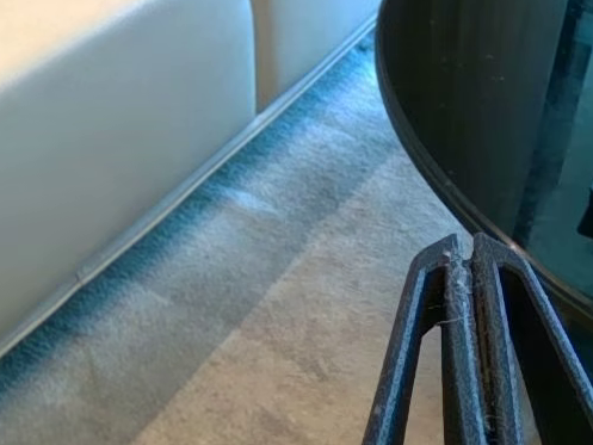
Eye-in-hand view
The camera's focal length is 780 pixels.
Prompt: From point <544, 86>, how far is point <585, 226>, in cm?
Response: 18.5 cm

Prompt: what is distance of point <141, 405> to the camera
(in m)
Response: 0.988 m

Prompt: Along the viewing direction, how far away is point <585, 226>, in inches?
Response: 21.6 in

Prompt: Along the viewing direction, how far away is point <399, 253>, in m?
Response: 1.177 m

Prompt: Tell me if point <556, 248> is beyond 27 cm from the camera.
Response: yes

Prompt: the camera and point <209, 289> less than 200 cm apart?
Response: yes

